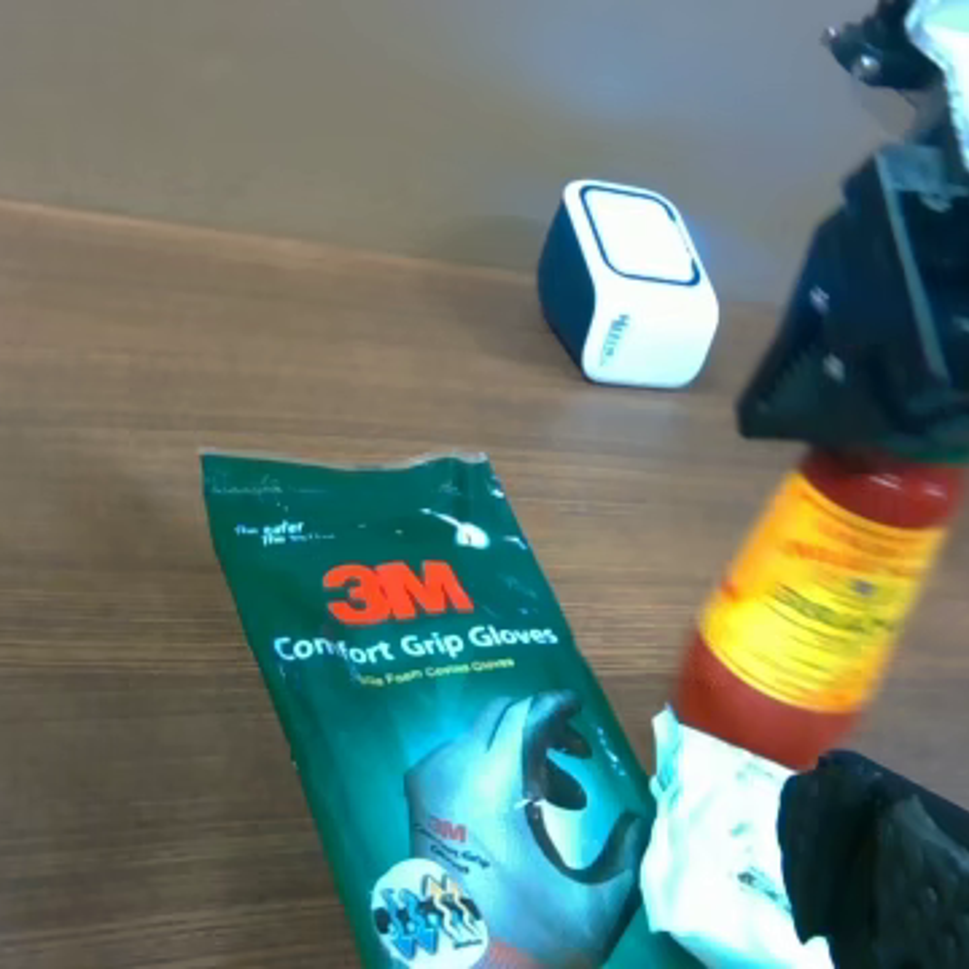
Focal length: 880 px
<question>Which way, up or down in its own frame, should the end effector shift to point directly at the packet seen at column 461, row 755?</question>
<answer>down</answer>
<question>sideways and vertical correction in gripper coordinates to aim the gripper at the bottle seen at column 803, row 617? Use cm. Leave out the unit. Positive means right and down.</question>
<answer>[13.6, 9.2]</answer>
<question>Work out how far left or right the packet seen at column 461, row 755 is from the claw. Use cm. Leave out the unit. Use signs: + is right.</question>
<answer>2.4</answer>
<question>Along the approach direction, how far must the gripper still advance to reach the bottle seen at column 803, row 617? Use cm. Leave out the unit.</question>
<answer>16.7</answer>
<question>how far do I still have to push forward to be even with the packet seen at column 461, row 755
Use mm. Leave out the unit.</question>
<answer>145</answer>
